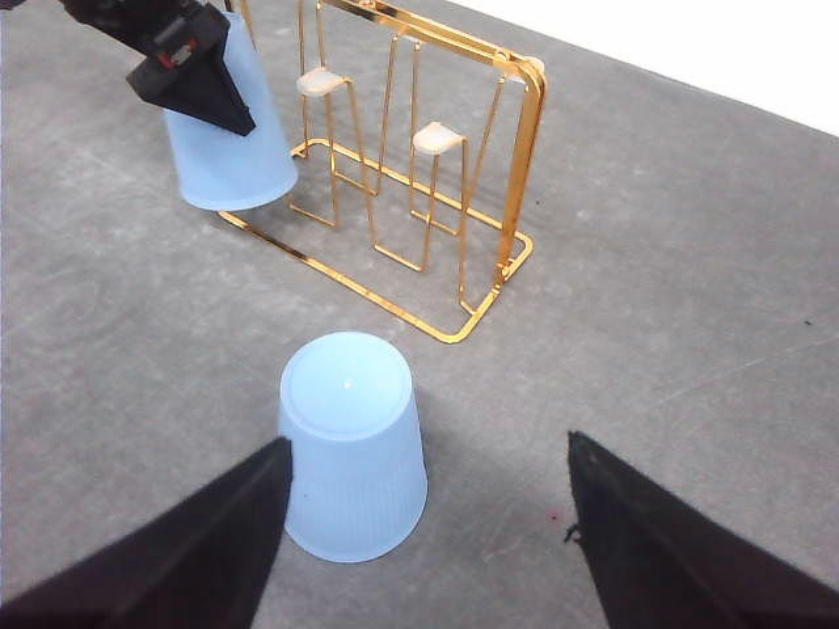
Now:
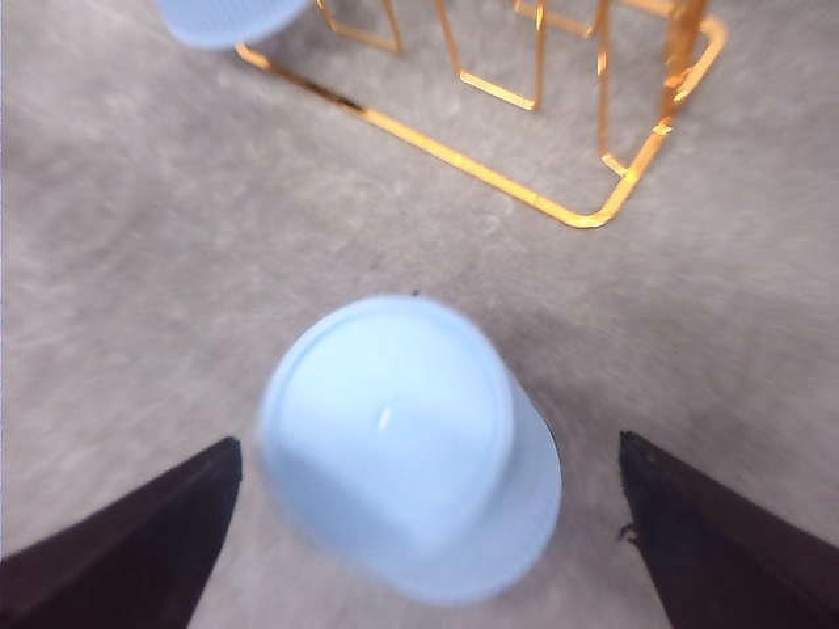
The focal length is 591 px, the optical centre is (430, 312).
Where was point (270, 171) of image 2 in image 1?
[238, 289]
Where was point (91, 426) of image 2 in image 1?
[80, 451]
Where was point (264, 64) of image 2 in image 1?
[240, 224]
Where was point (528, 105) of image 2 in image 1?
[417, 268]
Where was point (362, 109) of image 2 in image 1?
[308, 258]
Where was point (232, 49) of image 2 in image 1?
[215, 211]
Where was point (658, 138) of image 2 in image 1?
[493, 295]
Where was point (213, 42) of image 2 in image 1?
[216, 204]
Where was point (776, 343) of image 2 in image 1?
[555, 414]
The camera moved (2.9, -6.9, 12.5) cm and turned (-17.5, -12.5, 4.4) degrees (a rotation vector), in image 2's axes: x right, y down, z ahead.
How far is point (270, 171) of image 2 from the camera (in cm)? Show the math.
Same point in image 1: (238, 289)
Lens distortion: small
Corrected for the turn = (238, 289) rotated by (17.5, 12.5, -4.4) degrees = (359, 116)
Parallax in x = 359 − 270 = 89 px
Pixels from centre = 359 − 430 = -71 px
Depth = (focal length × move right − pixels from centre × move ahead) ÷ parallax = (591 × 2.9 − (-71) × 12.5) ÷ 89 = (1713.9 − (-887.5)) ÷ 89 = 2601.4 ÷ 89 = 29.2 cm
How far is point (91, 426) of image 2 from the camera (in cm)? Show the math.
Same point in image 1: (80, 451)
Lens distortion: small
Corrected for the turn = (80, 451) rotated by (17.5, 12.5, -4.4) degrees = (247, 282)
Parallax in x = 247 − 91 = 156 px
Pixels from centre = 247 − 430 = -183 px
Depth = (focal length × move right − pixels from centre × move ahead) ÷ parallax = (591 × 2.9 − (-183) × 12.5) ÷ 156 = (1713.9 − (-2287.5)) ÷ 156 = 4001.4 ÷ 156 = 25.7 cm
